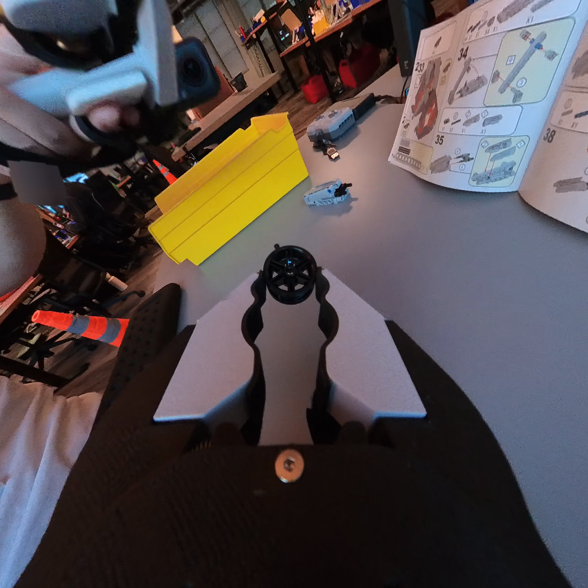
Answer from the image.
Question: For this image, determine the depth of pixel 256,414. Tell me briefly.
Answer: 8.0 inches or so.

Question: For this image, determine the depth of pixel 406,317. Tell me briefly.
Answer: 7.4 inches or so.

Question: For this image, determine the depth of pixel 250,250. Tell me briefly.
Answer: 15.3 inches or so.

